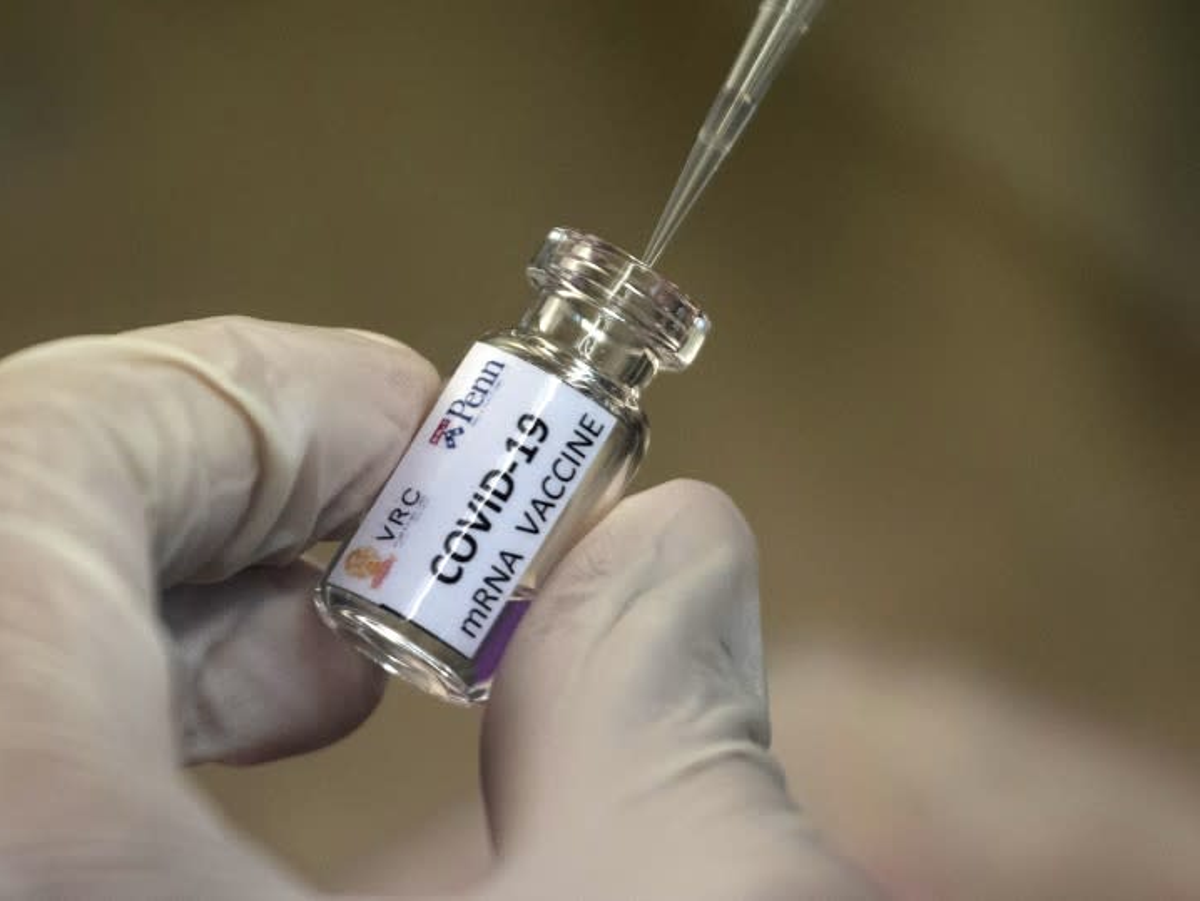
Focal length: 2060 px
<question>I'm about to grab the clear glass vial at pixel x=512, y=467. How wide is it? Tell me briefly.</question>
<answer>Looks like 0.5 inches.</answer>
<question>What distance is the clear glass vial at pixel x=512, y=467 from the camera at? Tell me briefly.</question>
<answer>5.5 inches, roughly.</answer>
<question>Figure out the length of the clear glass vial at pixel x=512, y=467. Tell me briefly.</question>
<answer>Maybe 1.3 inches.</answer>
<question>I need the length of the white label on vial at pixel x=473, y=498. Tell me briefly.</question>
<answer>About 0.8 inches, I think.</answer>
